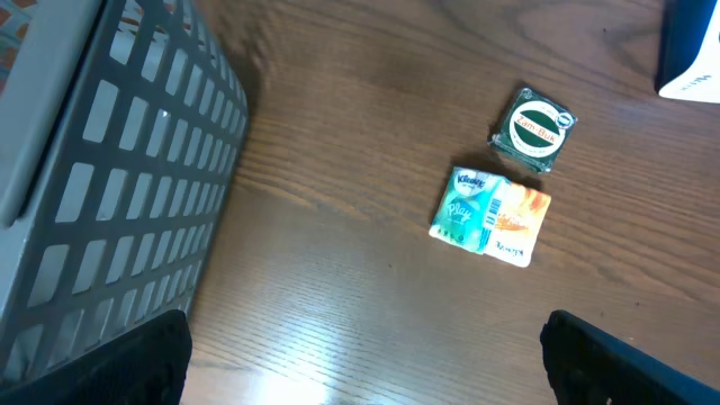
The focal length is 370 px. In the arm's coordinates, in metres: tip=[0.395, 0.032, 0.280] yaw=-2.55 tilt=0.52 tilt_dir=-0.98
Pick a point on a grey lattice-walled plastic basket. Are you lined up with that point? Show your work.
Grey lattice-walled plastic basket: at (120, 161)
Where the gripper would land: (362, 253)
Gap right in the image ≈ -0.120 m
Gap up in the image ≈ 0.060 m
Image right, in the arm's axes = (cos(yaw), sin(yaw)) = (cos(-2.55), sin(-2.55)) = (-0.830, -0.558)
Image up, in the arm's axes = (-sin(yaw), cos(yaw)) = (0.558, -0.830)
Move = gap right · image right + gap up · image up = -0.120 · (-0.830, -0.558) + 0.060 · (0.558, -0.830) = (0.133, 0.017) m
Target = tip + move = (0.395, 0.032) + (0.133, 0.017) = (0.528, 0.049) m
Length of the move = √(0.133² + 0.017²) = 0.134 m
Lined up (within 0.02 m)? 0.134 ≥ 0.02, so no
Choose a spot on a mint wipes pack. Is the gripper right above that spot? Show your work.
Mint wipes pack: at (466, 217)
Where the gripper would land: (362, 253)
Gap right in the image ≈ 0.097 m
Gap up in the image ≈ 0.037 m
Image right, in the arm's axes = (cos(yaw), sin(yaw)) = (cos(-2.55), sin(-2.55)) = (-0.830, -0.558)
Image up, in the arm's axes = (-sin(yaw), cos(yaw)) = (0.558, -0.830)
Move = gap right · image right + gap up · image up = 0.097 · (-0.830, -0.558) + 0.037 · (0.558, -0.830) = (-0.060, -0.085) m
Target = tip + move = (0.395, 0.032) + (-0.060, -0.085) = (0.335, -0.053) m
Length of the move = √((-0.060)² + (-0.085)²) = 0.104 m
Lined up (within 0.02 m)? 0.104 ≥ 0.02, so no
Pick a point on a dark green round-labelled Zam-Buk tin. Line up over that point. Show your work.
Dark green round-labelled Zam-Buk tin: at (538, 123)
Where the gripper would land: (362, 253)
Gap right in the image ≈ 0.174 m
Gap up in the image ≈ 0.131 m
Image right, in the arm's axes = (cos(yaw), sin(yaw)) = (cos(-2.55), sin(-2.55)) = (-0.830, -0.558)
Image up, in the arm's axes = (-sin(yaw), cos(yaw)) = (0.558, -0.830)
Move = gap right · image right + gap up · image up = 0.174 · (-0.830, -0.558) + 0.131 · (0.558, -0.830) = (-0.071, -0.206) m
Target = tip + move = (0.395, 0.032) + (-0.071, -0.206) = (0.324, -0.174) m
Length of the move = √((-0.071)² + (-0.206)²) = 0.218 m
Lined up already (within 0.02 m)? 0.218 ≥ 0.02, so no
